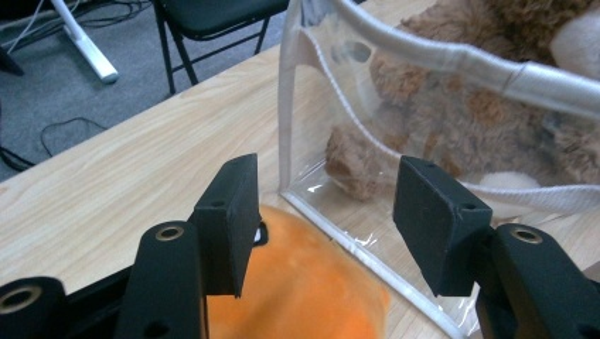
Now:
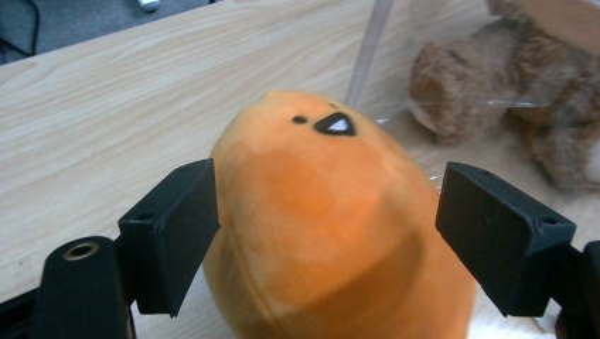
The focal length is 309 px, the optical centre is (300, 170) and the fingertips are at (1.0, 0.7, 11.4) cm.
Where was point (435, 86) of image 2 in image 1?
[342, 167]
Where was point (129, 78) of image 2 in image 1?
[95, 186]
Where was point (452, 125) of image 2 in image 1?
[365, 191]
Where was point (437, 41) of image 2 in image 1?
[341, 126]
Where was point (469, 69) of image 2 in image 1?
[366, 149]
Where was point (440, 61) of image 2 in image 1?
[344, 144]
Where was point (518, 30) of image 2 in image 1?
[401, 109]
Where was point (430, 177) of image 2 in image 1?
[354, 239]
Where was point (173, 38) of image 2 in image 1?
[128, 143]
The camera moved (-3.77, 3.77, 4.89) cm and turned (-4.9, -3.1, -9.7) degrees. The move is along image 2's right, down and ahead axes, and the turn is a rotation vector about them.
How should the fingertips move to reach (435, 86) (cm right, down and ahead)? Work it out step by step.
Same point in image 1: (342, 167)
Lens distortion: small
With the camera's turn undone = (342, 167) rotated by (4.9, 3.1, 9.7) degrees = (361, 149)
Disparity in x = 361 − 435 = -74 px
Pixels from centre = 361 − 300 = 61 px
Depth = (focal length × move right − pixels from centre × move ahead) / disparity = (309 × (-3.77) − 61 × 4.89) / (-74) = (-1164.93 − 298.29) / (-74) = -1463.22 / (-74) = 19.8 cm
Right of the camera = (x − centre x) × depth / focal length = (435 − 300) × 19.8 / 309 = 8.7 cm
Down from the camera = (y − centre y) × depth / focal length = (86 − 170) × 19.8 / 309 = -5.4 cm
From the fingertips = (right, down, depth) − fingertips = (8.7, -5.4, 19.8) − (1.0, 0.7, 11.4) = (7.7, -6.1, 8.4) cm
Is that point where the fingertips would close? no
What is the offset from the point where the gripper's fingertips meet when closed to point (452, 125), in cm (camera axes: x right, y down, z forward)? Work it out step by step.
Same point in image 1: (365, 191)
Lens distortion: small
With the camera's turn undone = (365, 191) rotated by (4.9, 3.1, 9.7) degrees = (380, 177)
Disparity in x = 380 − 452 = -72 px
Pixels from centre = 380 − 300 = 80 px
Depth = (focal length × move right − pixels from centre × move ahead) / disparity = (309 × (-3.77) − 80 × 4.89) / (-72) = (-1164.93 − 391.2) / (-72) = -1556.13 / (-72) = 21.6 cm
Right of the camera = (x − centre x) × depth / focal length = (452 − 300) × 21.6 / 309 = 10.6 cm
Down from the camera = (y − centre y) × depth / focal length = (125 − 170) × 21.6 / 309 = -3.1 cm
From the fingertips = (right, down, depth) − fingertips = (10.6, -3.1, 21.6) − (1.0, 0.7, 11.4) = (9.6, -3.8, 10.2) cm
Is that point where the fingertips would close? no
